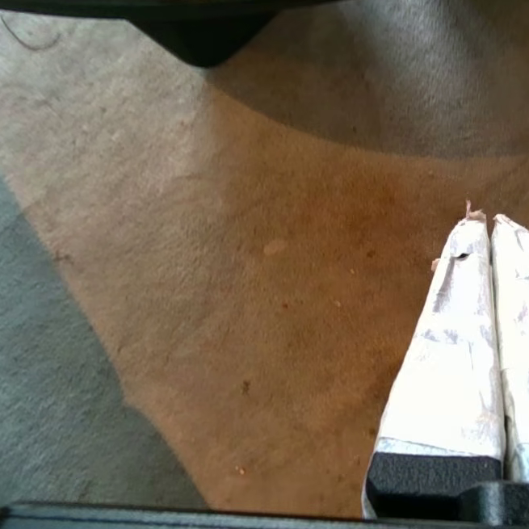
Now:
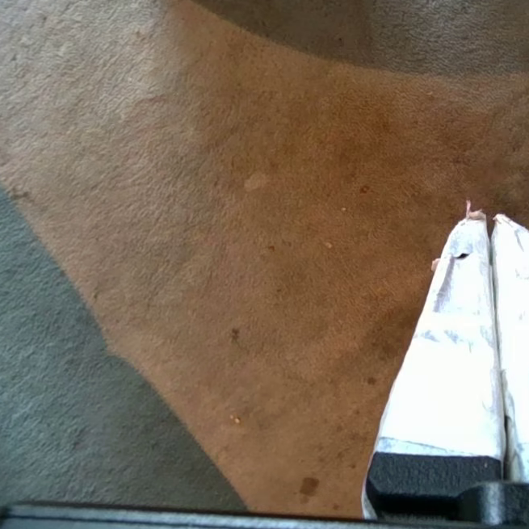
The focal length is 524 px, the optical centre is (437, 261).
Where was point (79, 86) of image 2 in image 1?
[126, 165]
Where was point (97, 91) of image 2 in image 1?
[141, 169]
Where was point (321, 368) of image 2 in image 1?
[326, 419]
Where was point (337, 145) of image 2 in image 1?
[348, 216]
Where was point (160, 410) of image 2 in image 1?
[168, 461]
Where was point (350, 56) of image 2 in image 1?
[362, 142]
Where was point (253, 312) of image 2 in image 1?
[264, 365]
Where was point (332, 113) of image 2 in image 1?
[345, 189]
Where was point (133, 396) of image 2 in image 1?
[144, 447]
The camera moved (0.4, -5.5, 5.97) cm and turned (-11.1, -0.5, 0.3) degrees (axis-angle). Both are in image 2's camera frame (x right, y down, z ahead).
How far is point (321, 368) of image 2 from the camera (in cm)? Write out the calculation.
Match in image 1: (326, 419)
Lens distortion: small
Corrected for the turn = (326, 419) rotated by (11.1, 0.5, -0.3) degrees = (335, 313)
Parallax in y = 313 − 368 = -55 px
Pixels from centre = 313 − 261 = 52 px
Depth = (focal length × move down − pixels from centre × move ahead) / parallax = (524 × (-5.5) − 52 × 5.97) / (-55) = (-2882 − 310.44) / (-55) = -3192.44 / (-55) = 58.0 cm
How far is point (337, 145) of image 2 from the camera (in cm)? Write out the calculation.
Match in image 1: (348, 216)
Lens distortion: small
Corrected for the turn = (348, 216) rotated by (11.1, 0.5, -0.3) degrees = (349, 111)
Parallax in y = 111 − 145 = -34 px
Pixels from centre = 111 − 261 = -150 px
Depth = (focal length × move down − pixels from centre × move ahead) / parallax = (524 × (-5.5) − (-150) × 5.97) / (-34) = (-2882 − (-895.5)) / (-34) = -1986.5 / (-34) = 58.4 cm
